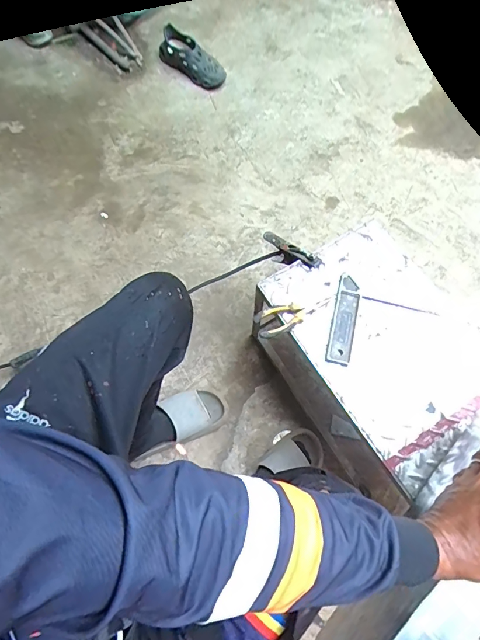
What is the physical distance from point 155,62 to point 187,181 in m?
0.587

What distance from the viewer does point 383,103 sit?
1343 millimetres

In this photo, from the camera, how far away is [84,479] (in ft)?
0.633

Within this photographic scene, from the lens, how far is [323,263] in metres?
0.755

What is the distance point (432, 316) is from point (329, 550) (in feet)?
1.891

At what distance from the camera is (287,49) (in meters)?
1.474

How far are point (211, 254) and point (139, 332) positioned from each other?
0.647m

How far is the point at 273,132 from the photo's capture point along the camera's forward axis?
1.286 meters

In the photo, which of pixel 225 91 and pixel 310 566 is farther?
pixel 225 91

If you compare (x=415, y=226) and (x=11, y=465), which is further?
(x=415, y=226)

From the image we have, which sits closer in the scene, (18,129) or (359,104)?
(18,129)

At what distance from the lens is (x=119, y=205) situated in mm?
1123

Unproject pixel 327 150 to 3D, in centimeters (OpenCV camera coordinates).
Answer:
(29.1, -56.6, 126.1)

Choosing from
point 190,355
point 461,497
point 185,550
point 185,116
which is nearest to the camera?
point 185,550

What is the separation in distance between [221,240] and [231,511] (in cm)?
94.6

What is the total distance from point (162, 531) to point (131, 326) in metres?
0.319

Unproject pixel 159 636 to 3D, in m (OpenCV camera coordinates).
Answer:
(-0.074, 0.291, 0.347)

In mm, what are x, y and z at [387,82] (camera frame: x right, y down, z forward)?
(542, -875, 1390)

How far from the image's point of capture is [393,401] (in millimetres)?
670

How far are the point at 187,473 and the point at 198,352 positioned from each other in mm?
751

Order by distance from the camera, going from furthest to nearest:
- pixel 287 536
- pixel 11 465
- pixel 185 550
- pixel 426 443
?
1. pixel 426 443
2. pixel 287 536
3. pixel 185 550
4. pixel 11 465

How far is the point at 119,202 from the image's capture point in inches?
44.32

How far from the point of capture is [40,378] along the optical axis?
0.443m
